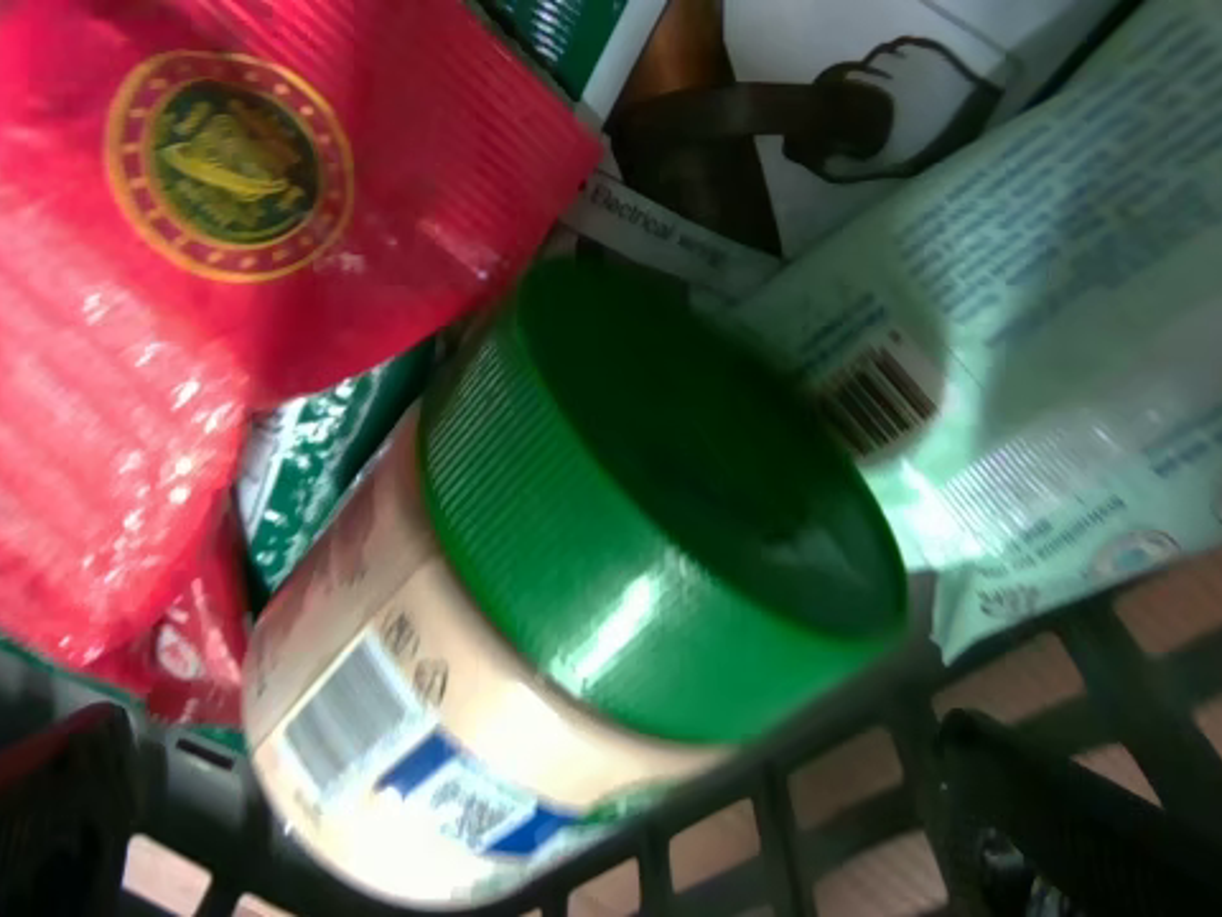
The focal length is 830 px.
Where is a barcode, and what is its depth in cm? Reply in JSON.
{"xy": [360, 714], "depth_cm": 10.6}
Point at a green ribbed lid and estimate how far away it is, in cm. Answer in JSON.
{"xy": [665, 538], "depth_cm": 8.3}
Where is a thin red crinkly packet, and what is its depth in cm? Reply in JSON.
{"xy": [243, 182], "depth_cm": 10.3}
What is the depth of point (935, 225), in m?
0.113
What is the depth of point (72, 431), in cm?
12.0
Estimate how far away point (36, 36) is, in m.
0.095
